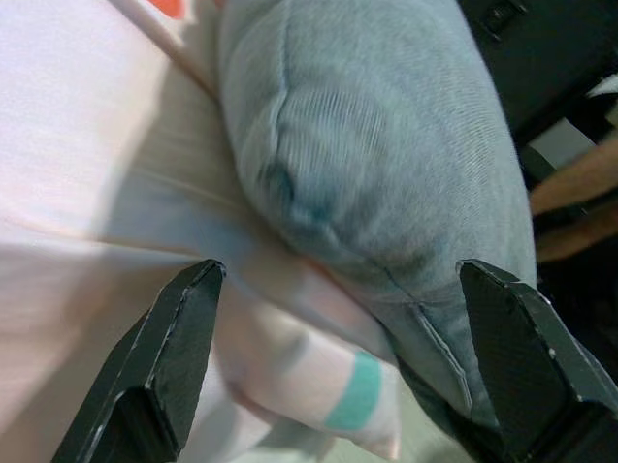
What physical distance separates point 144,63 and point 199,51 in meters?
0.020

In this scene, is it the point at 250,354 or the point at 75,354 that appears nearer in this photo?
the point at 75,354

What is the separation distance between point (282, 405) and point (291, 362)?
2.0cm

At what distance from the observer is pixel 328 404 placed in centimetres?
14.7

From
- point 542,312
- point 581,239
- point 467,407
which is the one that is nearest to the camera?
point 542,312

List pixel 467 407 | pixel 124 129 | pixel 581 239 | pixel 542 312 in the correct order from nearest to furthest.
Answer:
pixel 542 312
pixel 124 129
pixel 467 407
pixel 581 239

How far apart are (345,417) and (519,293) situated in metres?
0.101

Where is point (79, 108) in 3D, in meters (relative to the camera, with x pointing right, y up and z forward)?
(-0.064, 0.035, 0.111)

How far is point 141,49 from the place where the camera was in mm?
129

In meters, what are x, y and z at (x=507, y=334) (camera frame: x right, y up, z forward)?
(0.044, -0.023, 0.086)

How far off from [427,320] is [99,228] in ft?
0.389

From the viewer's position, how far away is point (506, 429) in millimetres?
79

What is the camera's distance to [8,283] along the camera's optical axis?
0.084 m

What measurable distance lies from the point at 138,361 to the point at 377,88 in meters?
0.079

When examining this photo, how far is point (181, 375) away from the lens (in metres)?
0.080

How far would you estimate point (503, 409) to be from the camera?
0.082 metres

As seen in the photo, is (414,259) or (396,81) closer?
(396,81)

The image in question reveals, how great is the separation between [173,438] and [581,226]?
3.407ft

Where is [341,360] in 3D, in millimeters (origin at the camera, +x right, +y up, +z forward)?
(11, -46, 139)

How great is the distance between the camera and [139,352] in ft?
0.240

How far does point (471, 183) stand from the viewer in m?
0.115

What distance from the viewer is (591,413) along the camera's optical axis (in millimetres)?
66

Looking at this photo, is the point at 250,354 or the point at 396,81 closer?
the point at 396,81
